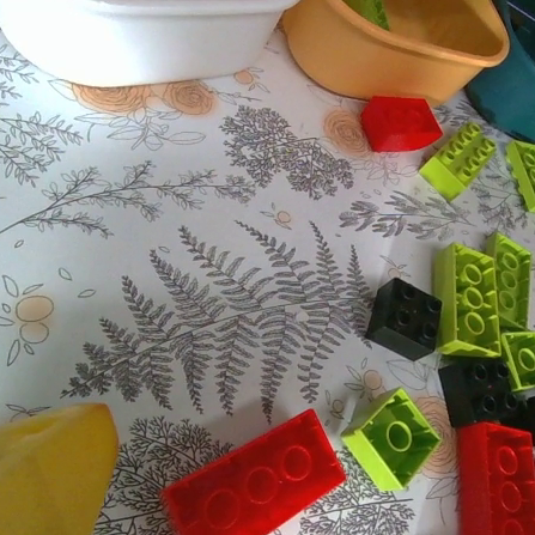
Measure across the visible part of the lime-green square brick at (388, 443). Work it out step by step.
Actual span ≈ 3.7 cm
Endpoints: (360, 465), (425, 417)
Span in pixels = √((425 − 360)² + (465 − 417)²) = 81 px
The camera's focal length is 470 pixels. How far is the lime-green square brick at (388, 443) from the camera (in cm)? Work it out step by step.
Depth = focal length × actual span ÷ span in pixels = 470 × 3.7 ÷ 81 = 21.5 cm
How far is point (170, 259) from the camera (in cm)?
22.0
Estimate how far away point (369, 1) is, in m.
0.356
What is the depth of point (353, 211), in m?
0.286
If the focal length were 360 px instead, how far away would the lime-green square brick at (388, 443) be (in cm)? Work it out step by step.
Depth = focal length × actual span ÷ span in pixels = 360 × 3.7 ÷ 81 = 16.4 cm
